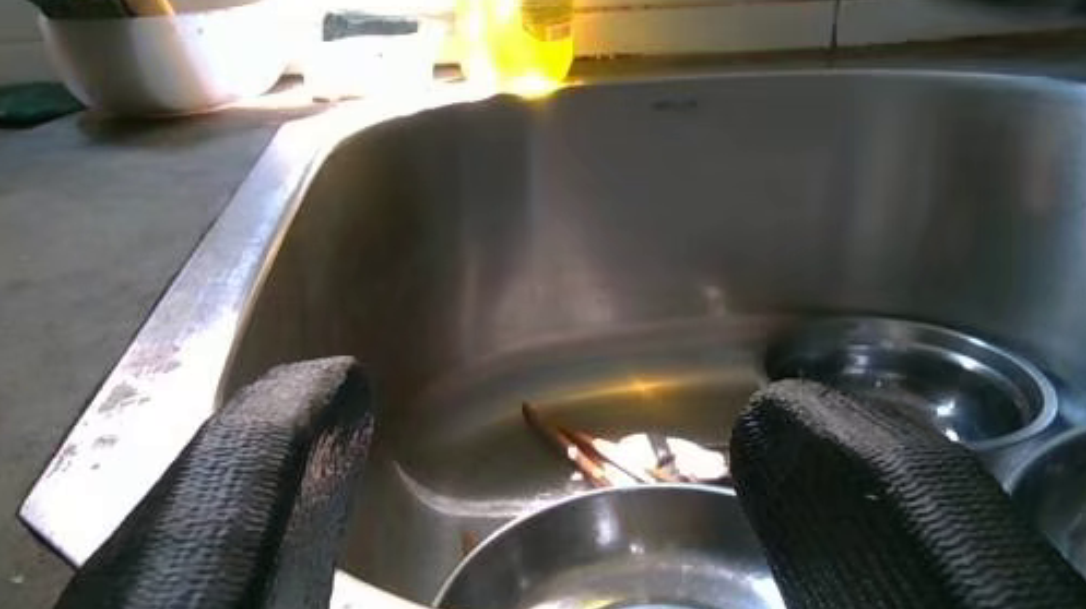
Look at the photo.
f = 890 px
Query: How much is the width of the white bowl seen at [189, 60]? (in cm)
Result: Roughly 5.2 centimetres.
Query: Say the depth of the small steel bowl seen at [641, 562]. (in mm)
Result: About 421 millimetres from the camera.
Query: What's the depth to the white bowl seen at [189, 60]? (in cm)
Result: Depth: 48.1 centimetres.
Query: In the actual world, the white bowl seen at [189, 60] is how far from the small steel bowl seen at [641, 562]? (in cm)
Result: Just about 35.4 centimetres.
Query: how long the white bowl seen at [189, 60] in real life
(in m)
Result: Best guess, 0.136 metres.
